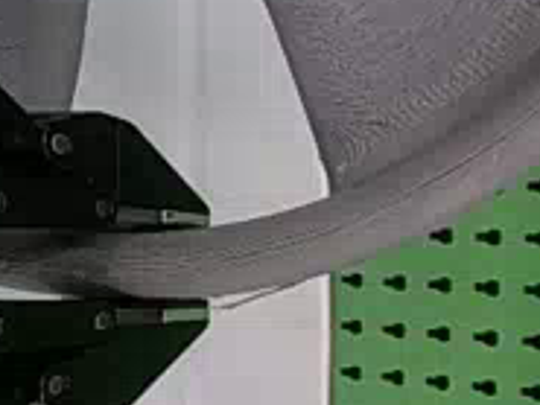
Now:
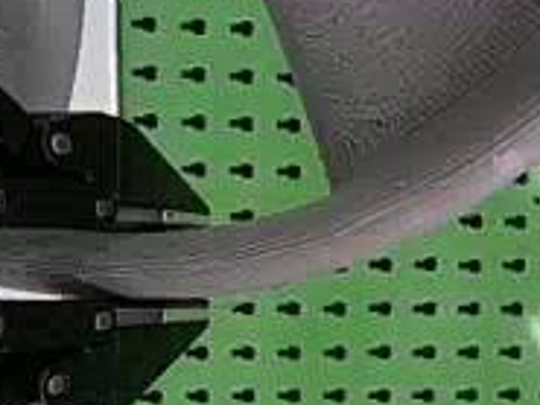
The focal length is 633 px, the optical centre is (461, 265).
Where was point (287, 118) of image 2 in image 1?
hidden
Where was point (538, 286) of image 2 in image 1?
out of view
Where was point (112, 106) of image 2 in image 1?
hidden
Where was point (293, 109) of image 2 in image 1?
hidden
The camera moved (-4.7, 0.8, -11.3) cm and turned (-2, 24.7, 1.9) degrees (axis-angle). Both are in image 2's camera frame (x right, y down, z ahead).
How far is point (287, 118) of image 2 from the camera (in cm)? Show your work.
Same point in image 1: hidden, so can't triangulate
Depth ≈ 67.4 cm
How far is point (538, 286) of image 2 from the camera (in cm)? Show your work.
Same point in image 1: out of view, so can't triangulate
Depth ≈ 71.7 cm
